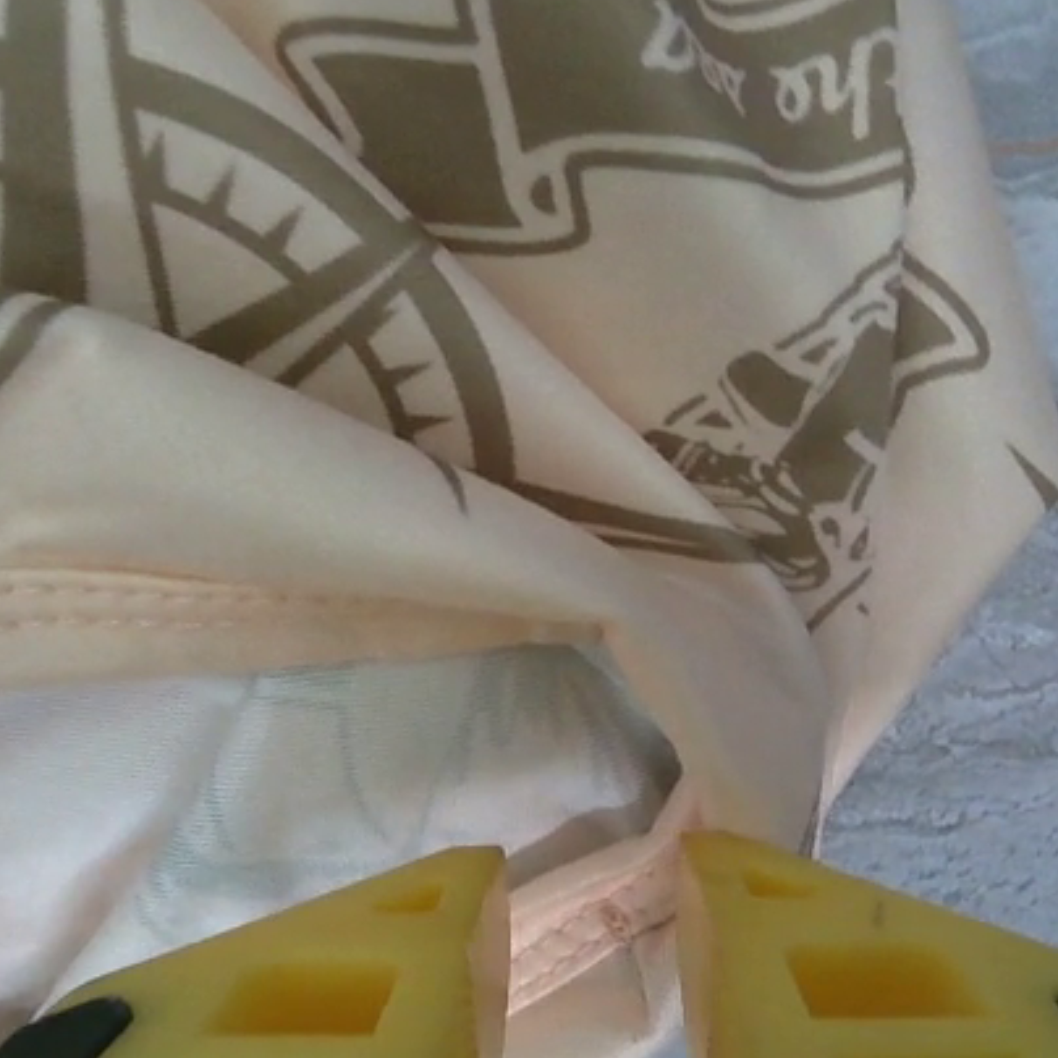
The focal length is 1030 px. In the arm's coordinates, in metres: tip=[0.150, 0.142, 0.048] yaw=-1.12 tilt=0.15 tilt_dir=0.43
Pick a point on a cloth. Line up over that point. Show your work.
Cloth: at (391, 365)
Going straight down, the gripper lands at: (594, 807)
Gap right in the image ≈ -0.017 m
Gap up in the image ≈ 0.048 m
Image right, in the arm's axes = (cos(yaw), sin(yaw)) = (cos(-1.12), sin(-1.12)) = (0.436, -0.900)
Image up, in the arm's axes = (-sin(yaw), cos(yaw)) = (0.900, 0.436)
Move = gap right · image right + gap up · image up = -0.017 · (0.436, -0.900) + 0.048 · (0.900, 0.436) = (0.036, 0.036) m
Goal = tip + move = (0.150, 0.142) + (0.036, 0.036) = (0.186, 0.178) m
Distance to move = √(0.036² + 0.036²) = 0.051 m
Lined up before moving (within 0.02 m)? 0.051 ≥ 0.02, so no
